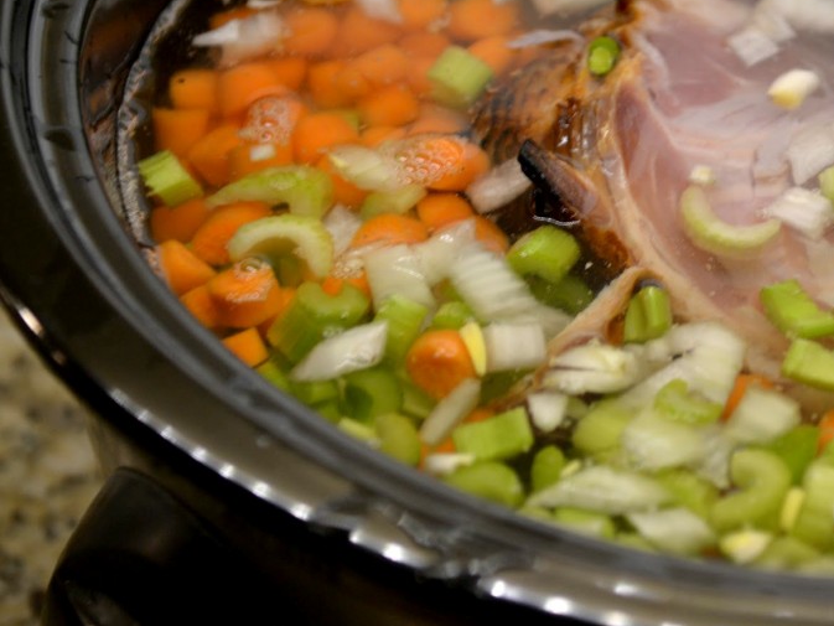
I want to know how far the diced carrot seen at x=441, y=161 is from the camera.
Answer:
447 millimeters
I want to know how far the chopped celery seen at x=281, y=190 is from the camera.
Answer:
432 millimeters
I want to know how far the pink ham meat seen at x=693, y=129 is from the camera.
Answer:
460 millimeters
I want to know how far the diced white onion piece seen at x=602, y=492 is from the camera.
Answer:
373 millimeters
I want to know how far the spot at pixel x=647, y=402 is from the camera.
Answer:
399 millimeters
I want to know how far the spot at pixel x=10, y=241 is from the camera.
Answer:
365 millimeters
